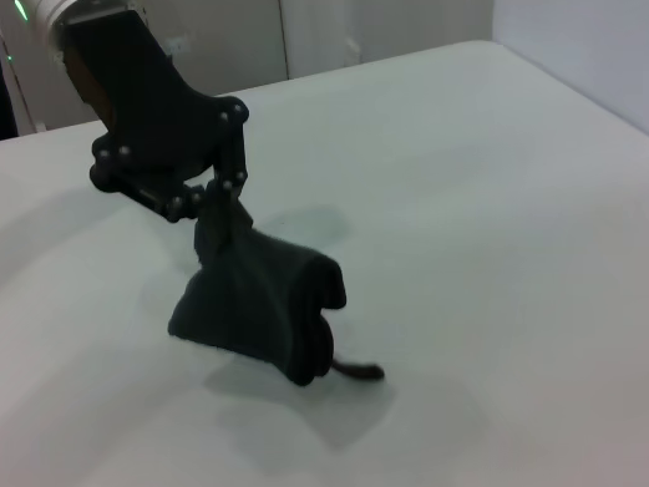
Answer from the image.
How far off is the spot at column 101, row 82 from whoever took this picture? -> 15.4 inches
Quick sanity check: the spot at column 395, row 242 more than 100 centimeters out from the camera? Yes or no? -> No
